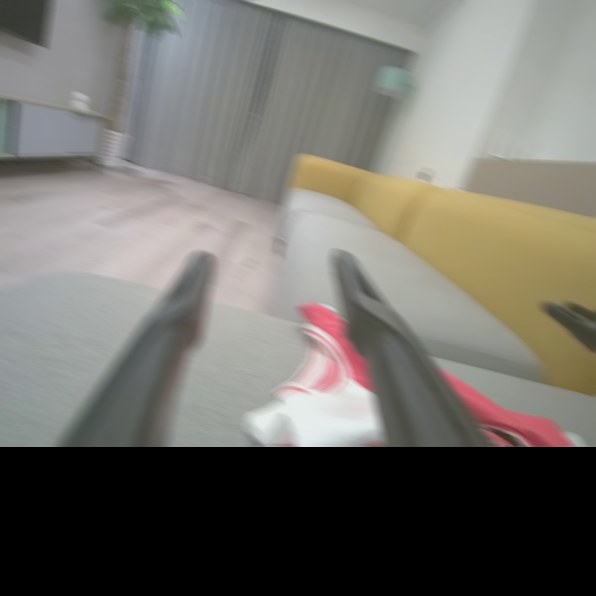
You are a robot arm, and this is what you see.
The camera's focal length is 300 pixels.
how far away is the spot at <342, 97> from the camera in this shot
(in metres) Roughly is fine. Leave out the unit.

3.5

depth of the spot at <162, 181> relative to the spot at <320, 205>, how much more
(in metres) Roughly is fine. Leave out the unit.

0.9

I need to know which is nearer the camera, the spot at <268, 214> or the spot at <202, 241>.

spot at <202, 241>

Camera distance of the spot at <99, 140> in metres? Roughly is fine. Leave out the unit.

2.4

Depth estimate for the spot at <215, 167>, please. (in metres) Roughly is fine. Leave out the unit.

3.6

